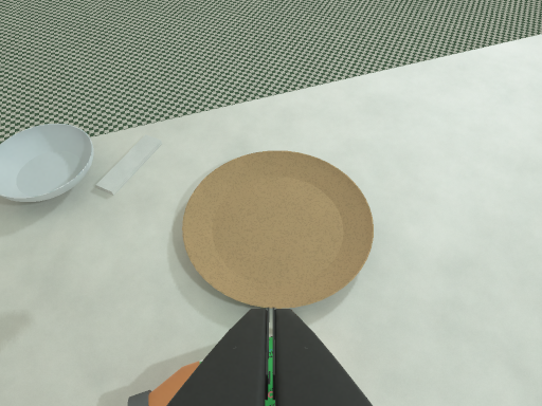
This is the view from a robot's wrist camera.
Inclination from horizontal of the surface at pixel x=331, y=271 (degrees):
24°
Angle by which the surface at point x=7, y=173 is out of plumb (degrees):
52°
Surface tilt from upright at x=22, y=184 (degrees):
89°
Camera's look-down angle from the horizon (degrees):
53°
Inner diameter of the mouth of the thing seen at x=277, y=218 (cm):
17.5 centimeters
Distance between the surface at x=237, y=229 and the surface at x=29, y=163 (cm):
24.1 centimeters
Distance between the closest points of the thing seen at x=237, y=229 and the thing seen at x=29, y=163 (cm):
10.8 centimeters
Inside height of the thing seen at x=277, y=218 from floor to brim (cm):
1.3 centimeters
